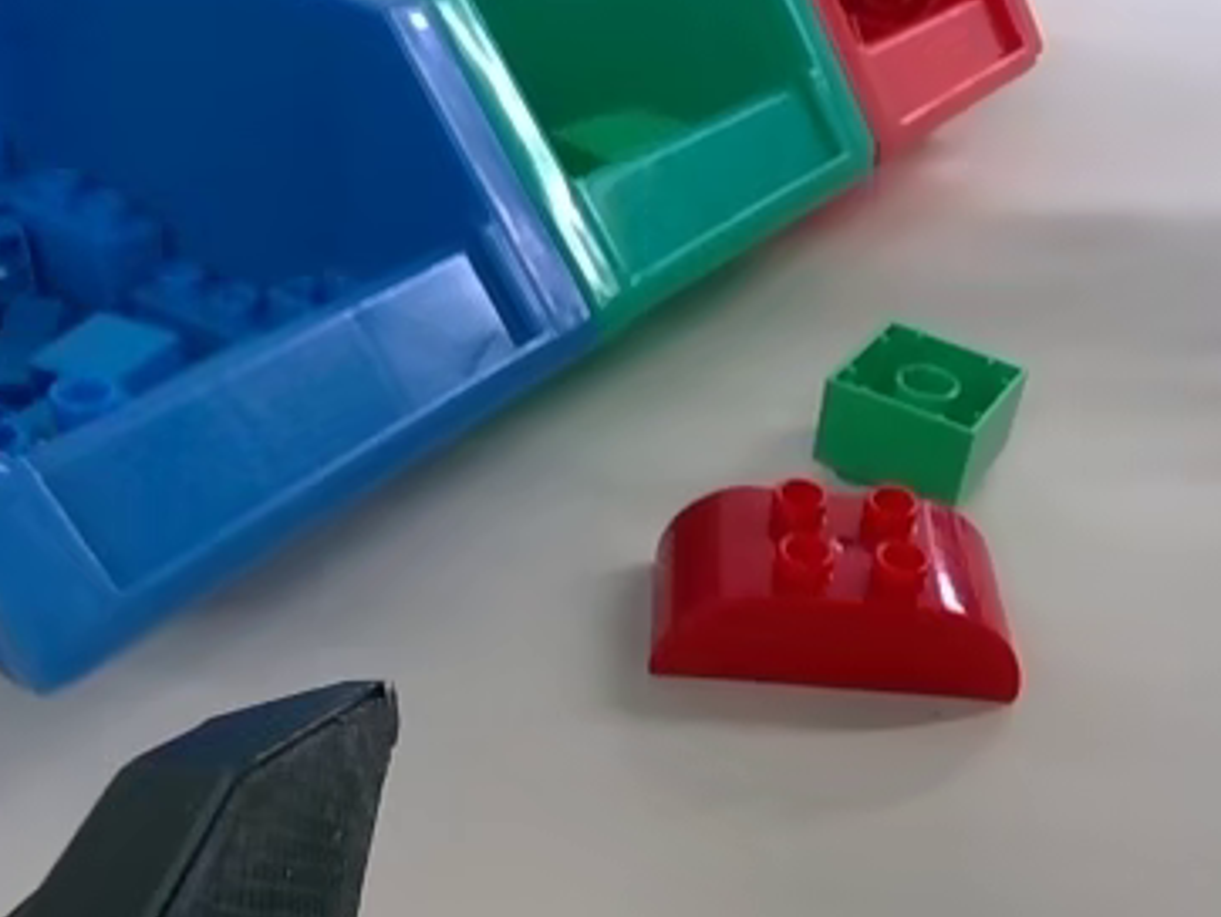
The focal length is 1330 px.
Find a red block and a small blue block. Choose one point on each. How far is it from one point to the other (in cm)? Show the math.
Red block: at (801, 581), depth ≈ 21.4 cm
Small blue block: at (96, 244), depth ≈ 26.6 cm
Offset across the image ≈ 15.8 cm
Depth offset = 26.6 − 21.4 = 5.2 cm
Straight-line distance = √(offset across the image² + depth offset²) = √(15.8² + 5.2²) = 16.6 cm
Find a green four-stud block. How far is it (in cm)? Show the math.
Position in the image: (922, 412)
Edge pixels: (826, 386), (999, 444)
Apparent span = √((999 − 826)² + (444 − 386)²) = 182 px
Physical span ≈ 3.7 cm
Depth = focal length × physical span / apparent span = 1330 × 3.7 / 182 = 27.0 cm
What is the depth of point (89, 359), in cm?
21.2
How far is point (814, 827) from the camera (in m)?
0.20
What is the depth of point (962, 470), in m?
0.26
